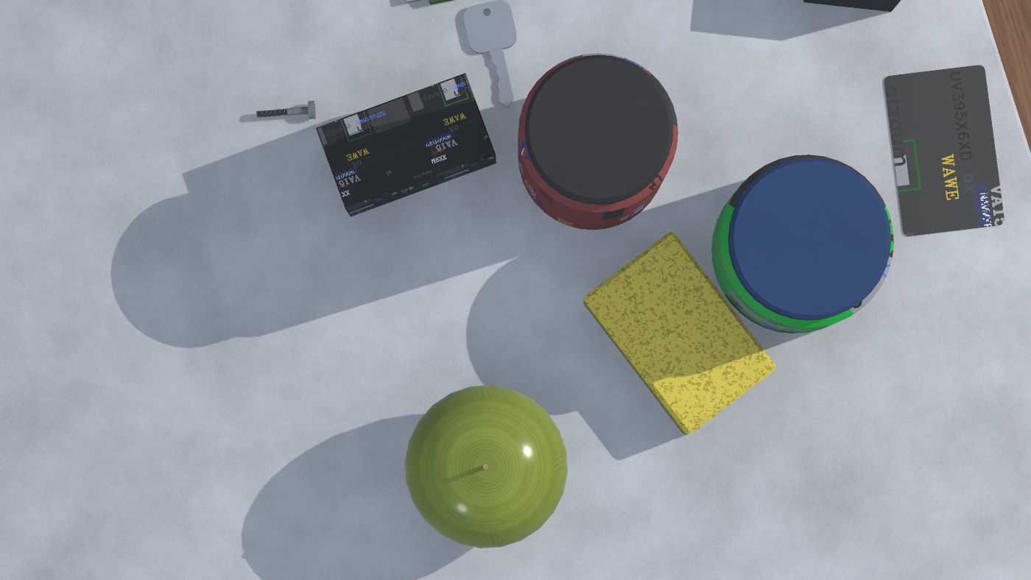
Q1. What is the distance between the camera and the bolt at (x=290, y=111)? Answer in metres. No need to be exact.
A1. About 1.7 m.

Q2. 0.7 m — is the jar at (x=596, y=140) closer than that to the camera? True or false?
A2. False.

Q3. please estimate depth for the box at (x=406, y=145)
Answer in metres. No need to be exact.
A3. About 1.6 m.

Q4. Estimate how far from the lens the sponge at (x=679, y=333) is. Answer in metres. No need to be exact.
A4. About 1.7 m.

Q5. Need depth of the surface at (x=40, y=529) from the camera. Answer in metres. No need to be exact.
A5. About 1.7 m.

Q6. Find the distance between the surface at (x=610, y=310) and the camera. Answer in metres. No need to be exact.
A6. About 1.7 m.

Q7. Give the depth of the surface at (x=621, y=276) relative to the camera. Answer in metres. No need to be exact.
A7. About 1.7 m.

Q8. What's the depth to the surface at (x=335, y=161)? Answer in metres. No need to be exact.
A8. About 1.6 m.

